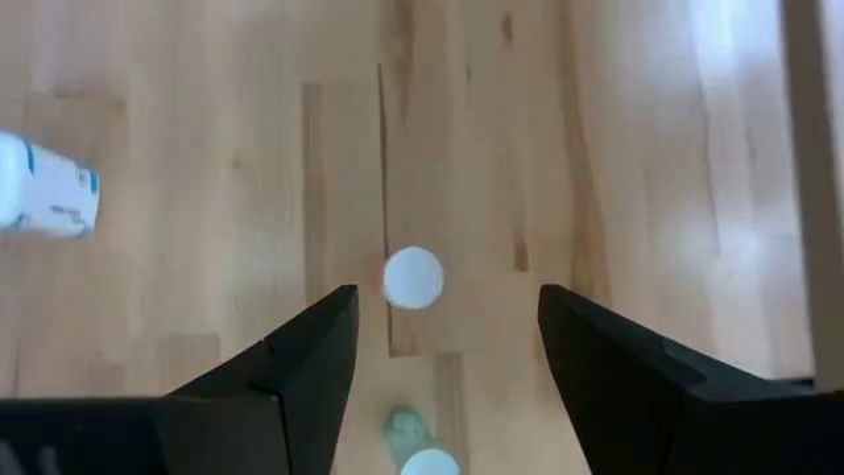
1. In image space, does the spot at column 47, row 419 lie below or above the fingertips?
below
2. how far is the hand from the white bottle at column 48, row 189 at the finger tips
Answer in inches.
7.0
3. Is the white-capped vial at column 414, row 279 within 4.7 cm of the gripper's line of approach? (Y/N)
Y
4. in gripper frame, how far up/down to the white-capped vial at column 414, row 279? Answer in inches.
down 1.0
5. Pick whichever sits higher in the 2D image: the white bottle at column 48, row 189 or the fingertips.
the white bottle at column 48, row 189
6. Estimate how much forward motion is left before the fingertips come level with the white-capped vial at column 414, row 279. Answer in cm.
6.9
